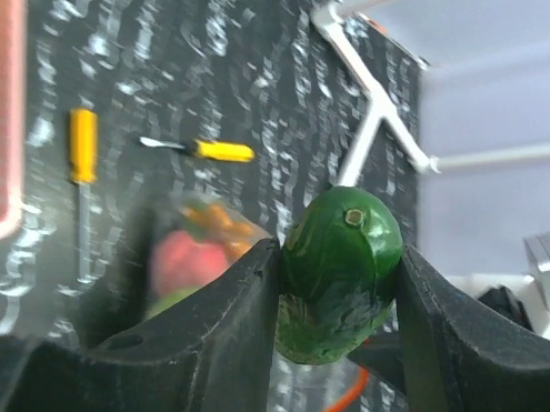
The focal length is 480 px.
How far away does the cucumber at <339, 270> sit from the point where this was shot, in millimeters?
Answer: 117
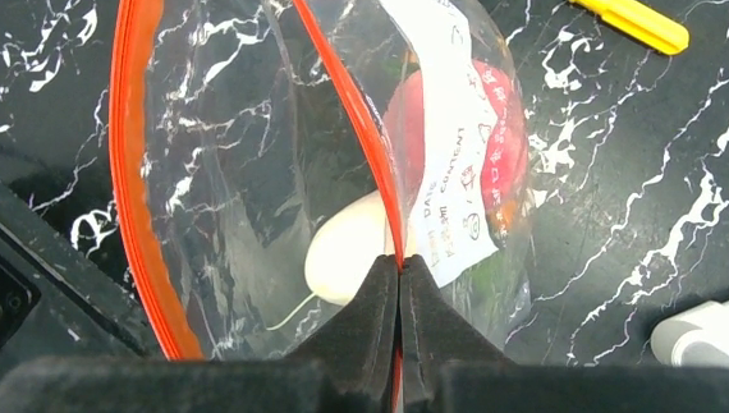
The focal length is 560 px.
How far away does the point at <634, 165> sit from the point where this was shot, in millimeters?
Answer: 360
